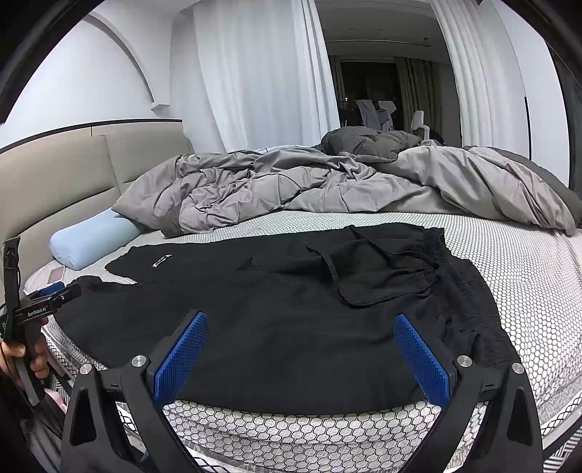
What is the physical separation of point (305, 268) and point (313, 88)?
1.792m

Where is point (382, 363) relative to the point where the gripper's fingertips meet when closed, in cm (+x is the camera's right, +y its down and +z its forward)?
(7.5, 6.8, 4.9)

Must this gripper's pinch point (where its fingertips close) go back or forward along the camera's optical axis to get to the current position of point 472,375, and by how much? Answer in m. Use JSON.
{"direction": "back", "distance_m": 0.076}

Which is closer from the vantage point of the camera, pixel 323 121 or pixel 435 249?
pixel 435 249

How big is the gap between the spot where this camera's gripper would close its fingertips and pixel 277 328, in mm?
124

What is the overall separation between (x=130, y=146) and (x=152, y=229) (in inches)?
36.94

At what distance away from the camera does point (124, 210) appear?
0.734 metres

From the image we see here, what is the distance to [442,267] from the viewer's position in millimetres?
298

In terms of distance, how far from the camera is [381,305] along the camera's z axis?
0.260 m

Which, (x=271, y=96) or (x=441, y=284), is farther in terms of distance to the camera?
(x=271, y=96)

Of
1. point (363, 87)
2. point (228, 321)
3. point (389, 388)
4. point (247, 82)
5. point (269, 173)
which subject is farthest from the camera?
point (363, 87)

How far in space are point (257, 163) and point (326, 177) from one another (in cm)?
33.0

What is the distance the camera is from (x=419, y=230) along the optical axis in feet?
1.368

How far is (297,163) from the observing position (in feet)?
2.728

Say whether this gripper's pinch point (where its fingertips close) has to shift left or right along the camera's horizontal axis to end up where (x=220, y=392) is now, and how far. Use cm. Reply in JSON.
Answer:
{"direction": "left", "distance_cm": 7.7}

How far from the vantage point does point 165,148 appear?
60.86 inches

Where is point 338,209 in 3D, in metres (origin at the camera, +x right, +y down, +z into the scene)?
(0.122, -0.127, 0.686)

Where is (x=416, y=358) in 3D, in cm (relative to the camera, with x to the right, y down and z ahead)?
(5.2, 4.8, 8.2)

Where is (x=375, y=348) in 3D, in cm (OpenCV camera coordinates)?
(7.3, 9.6, 19.5)

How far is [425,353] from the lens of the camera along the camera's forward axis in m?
0.075

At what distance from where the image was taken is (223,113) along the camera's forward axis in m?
1.640

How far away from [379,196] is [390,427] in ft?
2.029

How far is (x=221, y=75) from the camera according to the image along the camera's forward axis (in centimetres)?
147.2

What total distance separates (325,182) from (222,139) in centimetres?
143.7

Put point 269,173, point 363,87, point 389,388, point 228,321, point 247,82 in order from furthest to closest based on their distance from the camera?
point 363,87 → point 247,82 → point 269,173 → point 228,321 → point 389,388

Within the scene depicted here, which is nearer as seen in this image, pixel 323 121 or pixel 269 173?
pixel 269 173

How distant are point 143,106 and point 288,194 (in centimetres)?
181.0
